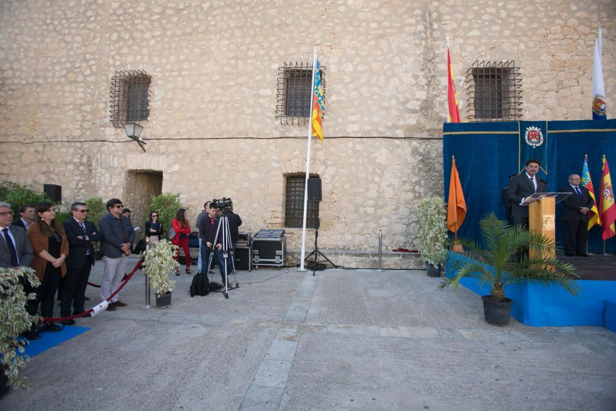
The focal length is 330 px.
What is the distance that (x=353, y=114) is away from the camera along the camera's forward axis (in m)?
8.51

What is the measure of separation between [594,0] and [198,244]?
11.5 metres

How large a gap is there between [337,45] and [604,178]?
6721mm

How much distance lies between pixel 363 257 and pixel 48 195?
295 inches

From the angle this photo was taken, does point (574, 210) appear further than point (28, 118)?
No

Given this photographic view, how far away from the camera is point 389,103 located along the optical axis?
846cm

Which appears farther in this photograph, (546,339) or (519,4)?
(519,4)

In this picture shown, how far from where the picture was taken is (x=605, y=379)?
291 centimetres

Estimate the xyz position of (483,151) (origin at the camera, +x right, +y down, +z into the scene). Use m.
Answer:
(3.93, -1.22, 7.44)

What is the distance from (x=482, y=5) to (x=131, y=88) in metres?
9.70

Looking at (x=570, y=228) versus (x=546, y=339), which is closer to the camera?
(x=546, y=339)

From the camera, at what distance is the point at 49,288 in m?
4.11

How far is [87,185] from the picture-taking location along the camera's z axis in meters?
9.27

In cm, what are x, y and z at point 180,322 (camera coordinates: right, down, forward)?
(-163, 149, 422)

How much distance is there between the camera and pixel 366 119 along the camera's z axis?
847cm

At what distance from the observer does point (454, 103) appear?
24.6ft

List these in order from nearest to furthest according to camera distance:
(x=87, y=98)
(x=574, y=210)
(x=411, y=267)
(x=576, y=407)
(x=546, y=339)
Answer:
(x=576, y=407), (x=546, y=339), (x=574, y=210), (x=411, y=267), (x=87, y=98)

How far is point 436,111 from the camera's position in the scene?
27.5 feet

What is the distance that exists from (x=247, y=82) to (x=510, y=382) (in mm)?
8352

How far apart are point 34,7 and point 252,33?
22.3 ft

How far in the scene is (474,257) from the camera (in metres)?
5.71

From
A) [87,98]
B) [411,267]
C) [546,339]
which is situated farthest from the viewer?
[87,98]

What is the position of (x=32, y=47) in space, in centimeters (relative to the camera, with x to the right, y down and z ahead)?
(-808, -464, 972)
